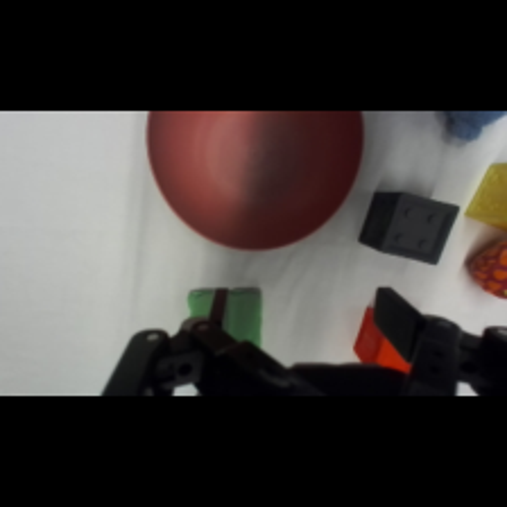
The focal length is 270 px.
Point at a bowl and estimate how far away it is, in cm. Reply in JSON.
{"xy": [256, 175], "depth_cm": 28.1}
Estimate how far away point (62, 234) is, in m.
0.30
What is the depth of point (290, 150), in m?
0.28
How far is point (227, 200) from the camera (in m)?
0.28
